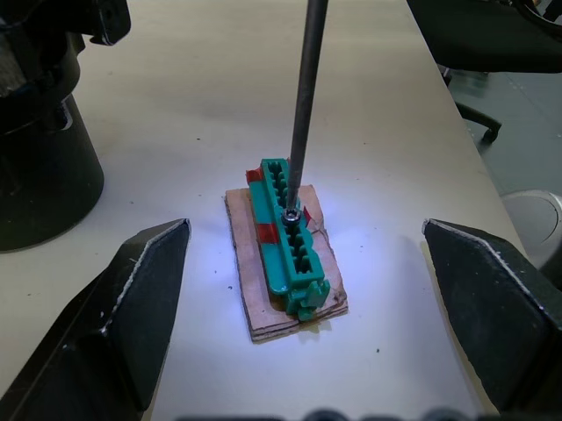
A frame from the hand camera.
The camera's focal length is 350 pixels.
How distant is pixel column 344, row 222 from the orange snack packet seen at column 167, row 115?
no orange snack packet in view

In this picture, how far from the camera is pixel column 430, row 80?
~0.185 metres

